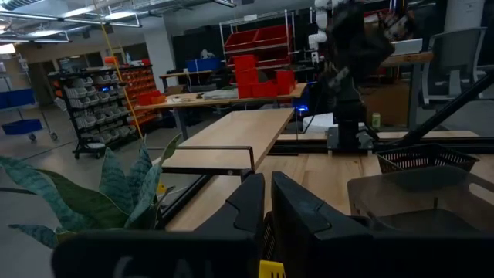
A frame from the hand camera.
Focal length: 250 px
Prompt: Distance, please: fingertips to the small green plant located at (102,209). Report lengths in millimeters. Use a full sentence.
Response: The small green plant located at (102,209) is located 221 mm from the end effector's fingertips.

